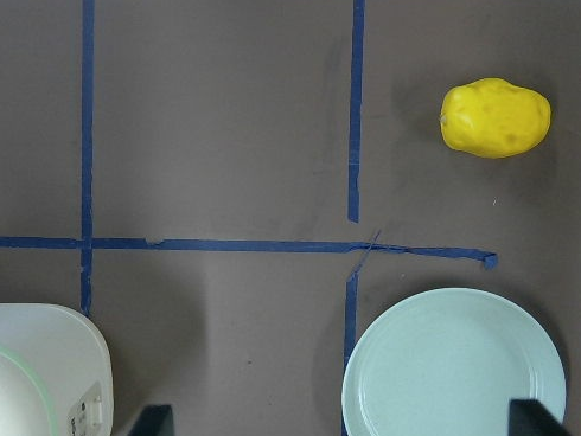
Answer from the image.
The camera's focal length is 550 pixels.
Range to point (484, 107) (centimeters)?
The camera sees point (484, 107) at a depth of 43.9 centimeters.
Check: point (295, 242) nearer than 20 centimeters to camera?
no
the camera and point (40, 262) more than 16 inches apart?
yes
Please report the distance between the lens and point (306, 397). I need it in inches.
Looking through the camera, point (306, 397) is about 20.2 inches away.
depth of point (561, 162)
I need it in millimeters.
Along the camera's viewing axis, point (561, 162) is 493 millimeters out.
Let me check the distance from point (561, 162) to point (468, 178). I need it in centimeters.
The straight-line distance between point (561, 162) and point (468, 178) is 8.5 centimeters.
